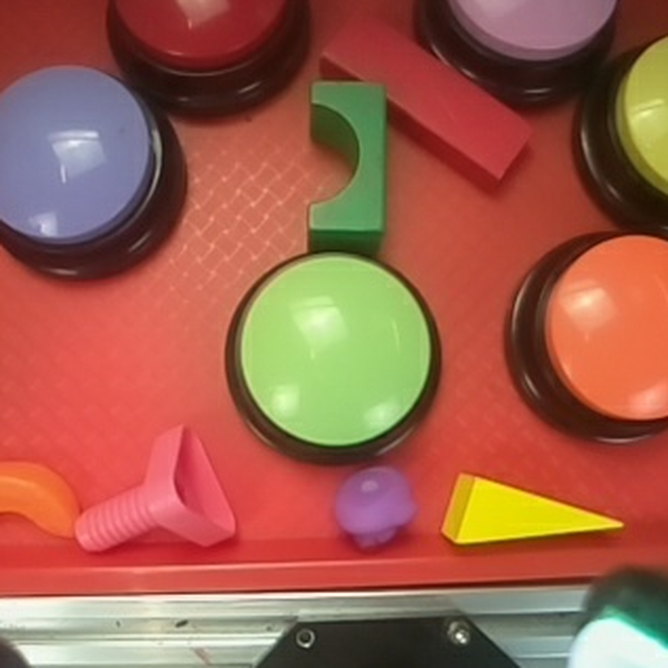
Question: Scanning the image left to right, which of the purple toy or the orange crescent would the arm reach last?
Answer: the purple toy

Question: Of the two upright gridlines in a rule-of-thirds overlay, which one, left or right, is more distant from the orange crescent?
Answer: right

